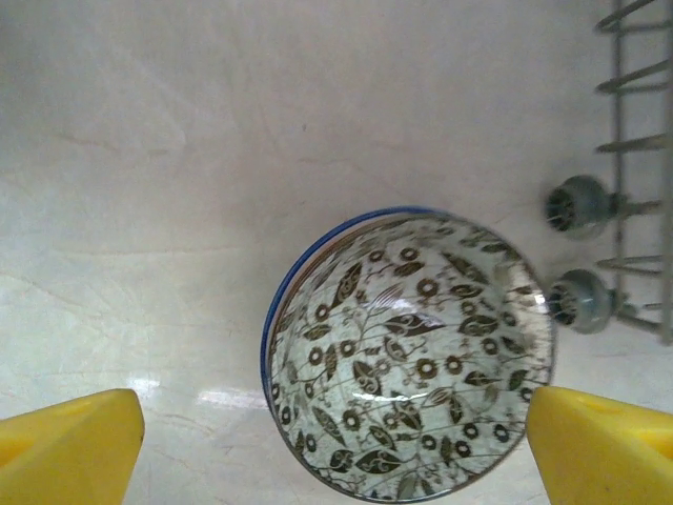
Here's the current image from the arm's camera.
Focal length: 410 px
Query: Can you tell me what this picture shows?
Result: A bowl with a leaf-and-flower pattern sits on a pale, marble-like surface between two yellow gripper fingers, with part of a wire rack off to the side.
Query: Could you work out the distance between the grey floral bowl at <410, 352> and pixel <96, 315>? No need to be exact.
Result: approximately 0.16 meters
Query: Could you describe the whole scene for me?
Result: The camera looks down at a pale, veined surface where a patterned bowl sits, with a blue rim showing along one edge as if another bowl is underneath. Two yellow gripper fingers reach in from the bottom corners. Along the right side is part of a wire rack with small grey wheel-like parts.
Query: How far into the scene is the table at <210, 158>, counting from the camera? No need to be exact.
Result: approximately 0.21 meters
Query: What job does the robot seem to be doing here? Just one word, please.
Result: Stacking
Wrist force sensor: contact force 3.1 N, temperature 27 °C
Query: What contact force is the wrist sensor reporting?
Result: The wrist sensor reports a contact force of 3.1 N.
